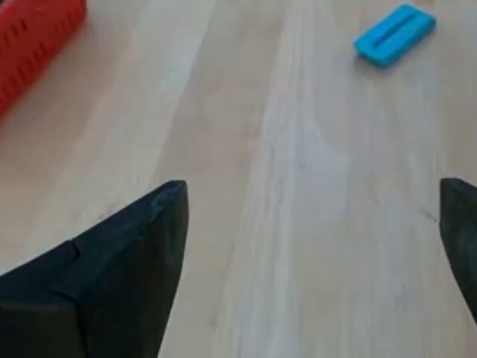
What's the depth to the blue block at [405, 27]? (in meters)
around 0.274m
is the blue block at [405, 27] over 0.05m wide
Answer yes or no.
no
